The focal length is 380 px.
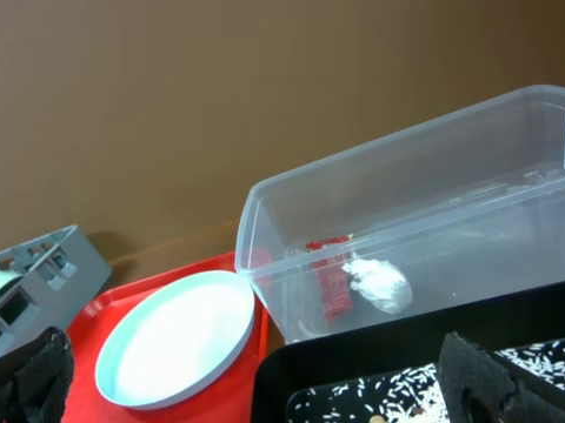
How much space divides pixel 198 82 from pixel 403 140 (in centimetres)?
30.8

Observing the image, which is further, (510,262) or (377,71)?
(377,71)

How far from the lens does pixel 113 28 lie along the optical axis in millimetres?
520

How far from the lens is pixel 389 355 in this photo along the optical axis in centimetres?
28.7

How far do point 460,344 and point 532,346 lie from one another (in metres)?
0.233

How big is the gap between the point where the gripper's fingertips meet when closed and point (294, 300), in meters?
0.209

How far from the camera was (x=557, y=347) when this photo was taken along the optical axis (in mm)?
266

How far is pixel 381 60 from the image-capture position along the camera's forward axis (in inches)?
21.20

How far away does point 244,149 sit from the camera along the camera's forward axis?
1.958 feet

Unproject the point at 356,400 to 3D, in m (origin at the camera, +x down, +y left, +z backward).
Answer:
(0.137, -0.053, -0.280)

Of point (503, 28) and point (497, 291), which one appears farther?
point (503, 28)

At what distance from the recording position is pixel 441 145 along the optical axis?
41.9 cm

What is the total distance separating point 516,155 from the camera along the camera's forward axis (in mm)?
419

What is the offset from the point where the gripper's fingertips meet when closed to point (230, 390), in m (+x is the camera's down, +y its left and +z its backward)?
(0.121, 0.039, -0.233)

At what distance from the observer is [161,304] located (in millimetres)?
473

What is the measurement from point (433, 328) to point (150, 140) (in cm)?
48.7

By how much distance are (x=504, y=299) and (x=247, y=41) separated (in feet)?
1.448

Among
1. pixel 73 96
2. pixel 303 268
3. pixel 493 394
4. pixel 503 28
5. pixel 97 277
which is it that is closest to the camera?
pixel 493 394

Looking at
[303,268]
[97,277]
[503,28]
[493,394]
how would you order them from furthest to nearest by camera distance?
[97,277], [503,28], [303,268], [493,394]

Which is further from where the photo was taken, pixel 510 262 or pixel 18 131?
pixel 18 131

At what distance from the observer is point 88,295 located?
578 millimetres

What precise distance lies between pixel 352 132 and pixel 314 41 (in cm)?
14.1

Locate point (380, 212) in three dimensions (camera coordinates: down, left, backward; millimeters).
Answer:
(1, -114, -458)

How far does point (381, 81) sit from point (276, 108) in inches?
6.10

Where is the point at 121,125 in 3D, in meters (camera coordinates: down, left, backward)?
(-0.136, 0.253, -0.581)

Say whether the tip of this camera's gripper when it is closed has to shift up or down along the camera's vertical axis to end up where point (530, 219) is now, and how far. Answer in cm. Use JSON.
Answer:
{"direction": "up", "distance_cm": 2.9}

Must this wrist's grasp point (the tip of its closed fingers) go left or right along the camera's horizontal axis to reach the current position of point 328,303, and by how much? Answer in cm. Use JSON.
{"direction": "right", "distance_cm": 4.3}
